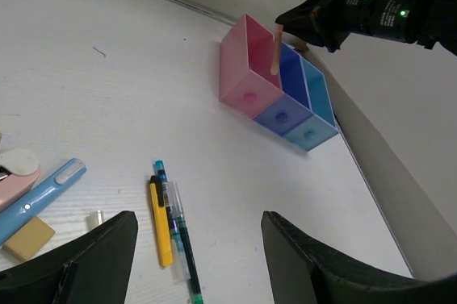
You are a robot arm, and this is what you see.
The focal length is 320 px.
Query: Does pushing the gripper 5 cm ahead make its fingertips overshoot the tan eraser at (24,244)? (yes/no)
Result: Yes.
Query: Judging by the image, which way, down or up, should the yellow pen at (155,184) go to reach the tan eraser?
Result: Down.
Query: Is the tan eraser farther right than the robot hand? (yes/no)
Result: No.
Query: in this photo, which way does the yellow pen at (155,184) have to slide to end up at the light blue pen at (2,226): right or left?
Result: Left.
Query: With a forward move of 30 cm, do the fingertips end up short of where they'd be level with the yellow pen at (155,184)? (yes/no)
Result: No.
